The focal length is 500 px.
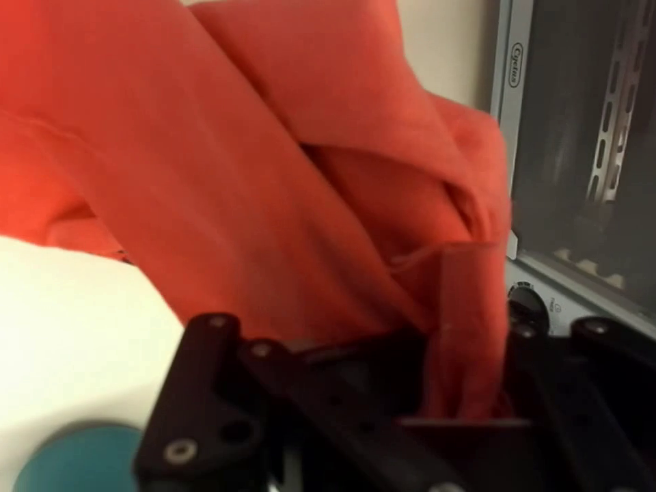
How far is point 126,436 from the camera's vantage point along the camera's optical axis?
341mm

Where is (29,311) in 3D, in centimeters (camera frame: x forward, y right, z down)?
(30.1, -18.2, 4.0)

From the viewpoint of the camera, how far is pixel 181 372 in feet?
0.344

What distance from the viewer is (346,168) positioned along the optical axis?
0.475ft

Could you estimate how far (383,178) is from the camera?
14.1cm

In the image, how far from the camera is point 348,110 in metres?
0.140

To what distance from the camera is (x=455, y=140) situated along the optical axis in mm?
141

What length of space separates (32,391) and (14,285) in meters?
0.076

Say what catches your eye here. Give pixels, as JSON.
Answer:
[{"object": "towel", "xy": [205, 177]}]

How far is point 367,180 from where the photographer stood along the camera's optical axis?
0.143 m

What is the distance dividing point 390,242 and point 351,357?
0.039 m

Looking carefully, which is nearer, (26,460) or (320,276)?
(320,276)

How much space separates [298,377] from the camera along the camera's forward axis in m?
0.104

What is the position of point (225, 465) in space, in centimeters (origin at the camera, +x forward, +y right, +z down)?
(8.6, -1.8, 3.8)

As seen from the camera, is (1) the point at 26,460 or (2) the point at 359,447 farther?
(1) the point at 26,460

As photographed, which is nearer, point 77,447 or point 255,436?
point 255,436

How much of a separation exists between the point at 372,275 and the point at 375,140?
0.037 meters

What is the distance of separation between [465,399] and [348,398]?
3.3 centimetres
